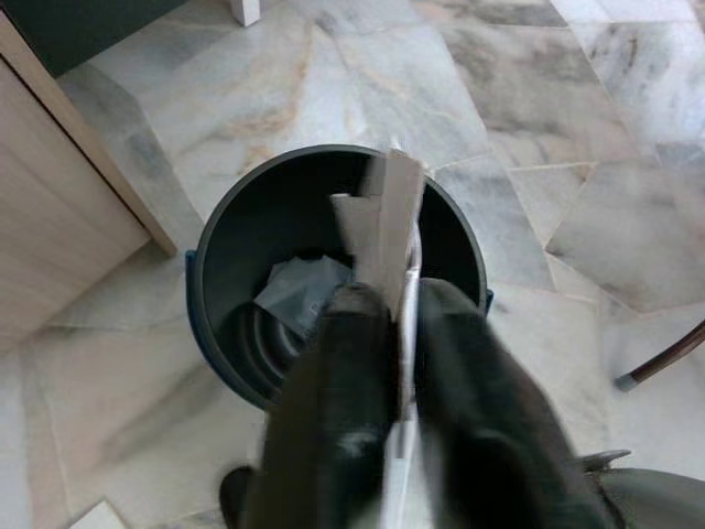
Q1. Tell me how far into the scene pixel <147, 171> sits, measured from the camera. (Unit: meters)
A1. The depth is 0.698 m.

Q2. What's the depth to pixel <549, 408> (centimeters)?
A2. Maybe 6.5 cm.

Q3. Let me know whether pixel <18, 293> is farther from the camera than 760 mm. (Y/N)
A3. N

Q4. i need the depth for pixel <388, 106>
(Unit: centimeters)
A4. Close to 81.0 cm.

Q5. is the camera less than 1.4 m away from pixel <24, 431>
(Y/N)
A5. Y

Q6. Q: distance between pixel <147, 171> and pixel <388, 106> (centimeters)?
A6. That's roughly 42.8 cm.

